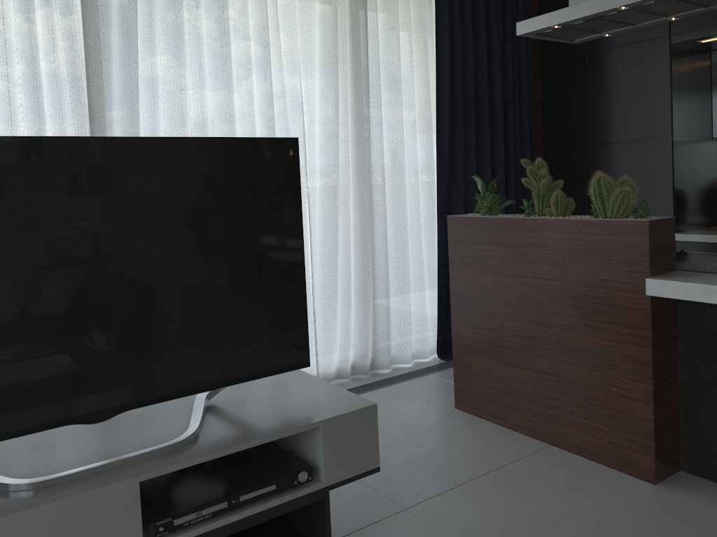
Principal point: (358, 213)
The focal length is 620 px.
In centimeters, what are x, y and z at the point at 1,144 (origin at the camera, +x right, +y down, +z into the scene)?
(-82, -16, 142)

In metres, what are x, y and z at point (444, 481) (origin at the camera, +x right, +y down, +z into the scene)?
(0.33, 1.02, 2.34)

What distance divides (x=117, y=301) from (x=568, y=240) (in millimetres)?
1711

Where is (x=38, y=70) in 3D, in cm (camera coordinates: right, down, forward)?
(-136, -61, 264)

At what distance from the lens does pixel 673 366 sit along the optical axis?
230 centimetres

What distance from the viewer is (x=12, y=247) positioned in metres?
1.43

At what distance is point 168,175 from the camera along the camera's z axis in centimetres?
164

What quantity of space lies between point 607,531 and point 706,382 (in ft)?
2.21

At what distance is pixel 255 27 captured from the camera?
3243 mm

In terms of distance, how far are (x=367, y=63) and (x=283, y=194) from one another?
1952mm

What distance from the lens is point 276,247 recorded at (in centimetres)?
183

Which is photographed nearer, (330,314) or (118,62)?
(118,62)

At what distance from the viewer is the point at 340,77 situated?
11.7 feet

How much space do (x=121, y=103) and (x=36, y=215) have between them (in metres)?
1.53

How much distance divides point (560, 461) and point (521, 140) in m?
2.47

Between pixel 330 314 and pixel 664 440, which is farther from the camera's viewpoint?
pixel 330 314

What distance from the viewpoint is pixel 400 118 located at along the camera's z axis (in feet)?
12.3

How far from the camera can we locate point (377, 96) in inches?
145

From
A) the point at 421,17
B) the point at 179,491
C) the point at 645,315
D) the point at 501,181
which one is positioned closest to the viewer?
the point at 179,491

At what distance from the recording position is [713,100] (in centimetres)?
389

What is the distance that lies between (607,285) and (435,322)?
5.75ft

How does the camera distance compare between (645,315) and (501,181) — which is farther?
(501,181)

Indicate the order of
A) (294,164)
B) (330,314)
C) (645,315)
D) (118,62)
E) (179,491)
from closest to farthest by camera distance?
1. (179,491)
2. (294,164)
3. (645,315)
4. (118,62)
5. (330,314)
